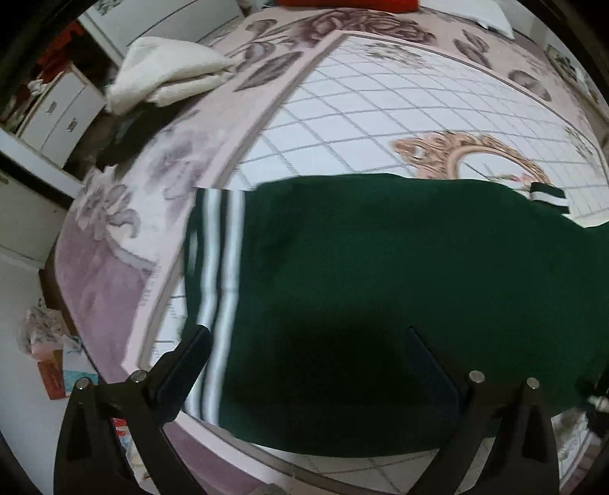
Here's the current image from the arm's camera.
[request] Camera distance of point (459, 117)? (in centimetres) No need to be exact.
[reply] 27 centimetres
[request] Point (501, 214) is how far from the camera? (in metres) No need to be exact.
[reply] 0.19 metres
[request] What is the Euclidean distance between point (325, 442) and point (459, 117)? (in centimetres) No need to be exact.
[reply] 47 centimetres
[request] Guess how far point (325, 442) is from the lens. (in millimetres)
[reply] 161 millimetres
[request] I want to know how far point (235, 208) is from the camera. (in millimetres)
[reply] 252 millimetres
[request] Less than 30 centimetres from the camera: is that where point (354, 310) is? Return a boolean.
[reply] True
